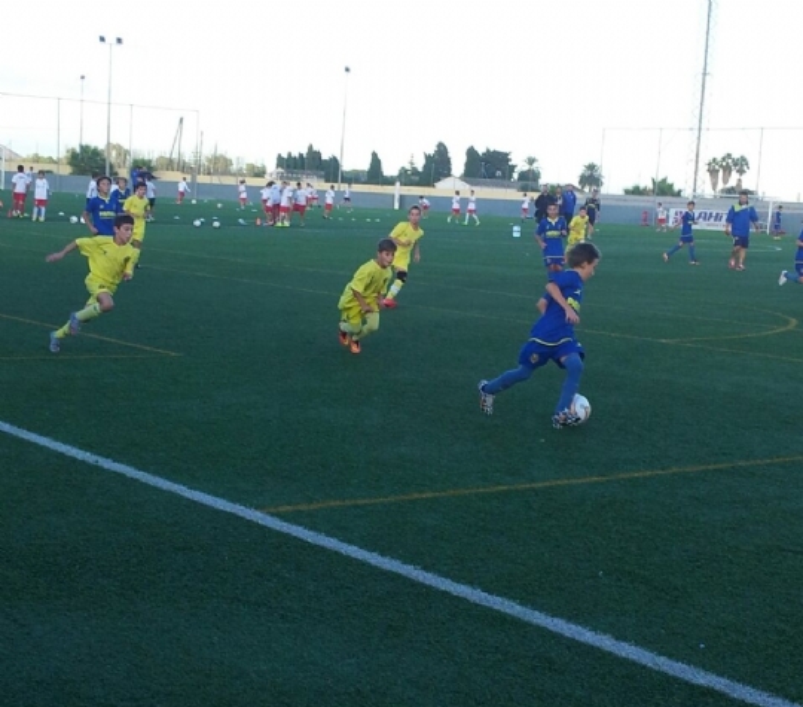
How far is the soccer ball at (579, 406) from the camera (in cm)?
910.9
